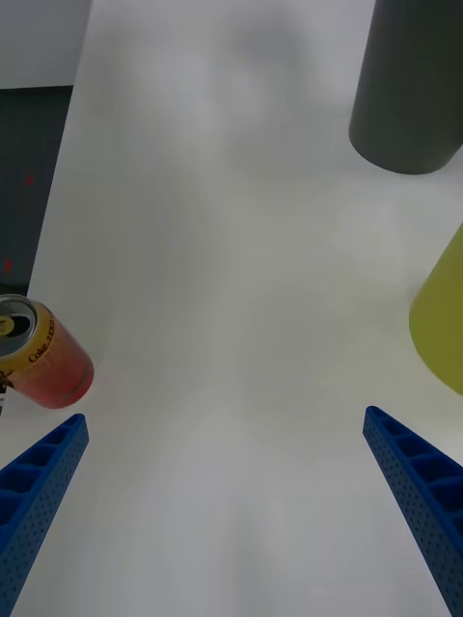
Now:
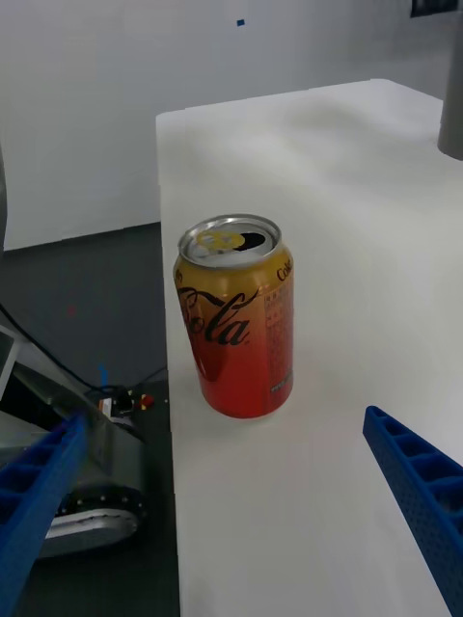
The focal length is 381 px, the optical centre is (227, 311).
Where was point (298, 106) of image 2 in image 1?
[254, 10]
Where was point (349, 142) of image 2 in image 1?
[274, 93]
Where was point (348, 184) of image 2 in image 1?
[240, 163]
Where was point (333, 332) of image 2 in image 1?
[142, 341]
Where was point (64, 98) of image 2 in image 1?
out of view
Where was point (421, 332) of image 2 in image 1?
[205, 352]
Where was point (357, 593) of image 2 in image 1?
[73, 524]
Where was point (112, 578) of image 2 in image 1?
hidden
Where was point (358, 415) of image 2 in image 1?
[126, 415]
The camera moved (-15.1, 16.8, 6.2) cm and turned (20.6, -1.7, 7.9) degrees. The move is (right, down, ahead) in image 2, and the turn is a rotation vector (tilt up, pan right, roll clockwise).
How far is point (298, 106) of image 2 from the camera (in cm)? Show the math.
Same point in image 1: (254, 10)
Lens distortion: too large to triangulate
Estimated depth ~ 89.2 cm
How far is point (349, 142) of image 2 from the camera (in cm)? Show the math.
Same point in image 1: (274, 93)
Lens distortion: small
With the camera's turn undone = (274, 93) rotated by (-20.6, 1.7, -7.9) degrees = (261, 244)
Shift in y = 244 - 142 = 102 px
Pixels from centre = 244 - 311 = -67 px
Depth = (focal length * move down - pixels from centre * move ahead) / shift = (381 * 16.8 - (-67) * 6.2) / 102 = (6400.8 - (-415.4)) / 102 = 6816.2 / 102 = 66.8 cm
